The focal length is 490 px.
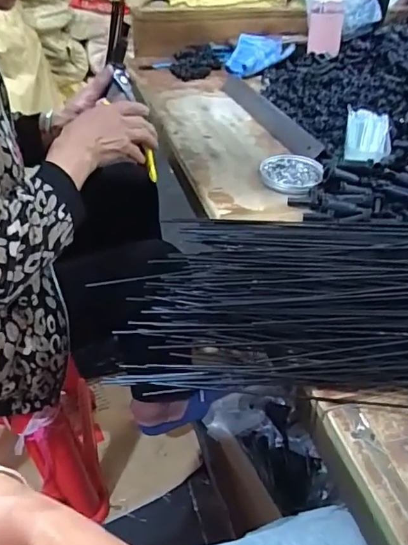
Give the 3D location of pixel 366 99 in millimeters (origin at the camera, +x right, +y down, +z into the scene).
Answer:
(271, -283, 835)

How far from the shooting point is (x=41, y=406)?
768 mm

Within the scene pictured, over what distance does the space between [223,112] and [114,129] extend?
9.90 inches

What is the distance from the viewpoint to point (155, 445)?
115.9 cm

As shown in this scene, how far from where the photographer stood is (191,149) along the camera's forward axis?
761 mm

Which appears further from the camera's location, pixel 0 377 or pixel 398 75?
pixel 398 75

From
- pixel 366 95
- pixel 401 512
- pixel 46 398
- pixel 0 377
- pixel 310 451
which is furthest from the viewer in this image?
pixel 310 451

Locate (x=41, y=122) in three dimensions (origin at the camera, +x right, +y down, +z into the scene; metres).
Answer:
(-0.266, -0.242, 0.826)

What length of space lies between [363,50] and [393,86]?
164mm

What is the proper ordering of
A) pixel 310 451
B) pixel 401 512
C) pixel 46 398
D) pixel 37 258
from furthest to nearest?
1. pixel 310 451
2. pixel 46 398
3. pixel 37 258
4. pixel 401 512

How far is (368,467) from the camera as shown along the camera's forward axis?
1.188 ft

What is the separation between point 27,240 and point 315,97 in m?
0.560

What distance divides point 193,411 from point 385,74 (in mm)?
724

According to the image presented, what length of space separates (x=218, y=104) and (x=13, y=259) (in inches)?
20.20

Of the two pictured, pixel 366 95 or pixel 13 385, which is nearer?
pixel 13 385

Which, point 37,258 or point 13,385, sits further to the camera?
point 13,385

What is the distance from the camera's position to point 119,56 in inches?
31.15

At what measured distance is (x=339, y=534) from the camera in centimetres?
37.8

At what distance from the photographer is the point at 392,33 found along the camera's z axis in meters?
0.970

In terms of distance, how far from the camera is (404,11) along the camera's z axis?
3.718 ft

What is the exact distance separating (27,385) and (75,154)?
339 millimetres

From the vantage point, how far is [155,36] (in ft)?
3.471

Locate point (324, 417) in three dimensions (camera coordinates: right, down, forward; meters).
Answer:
(0.102, 0.123, 0.399)
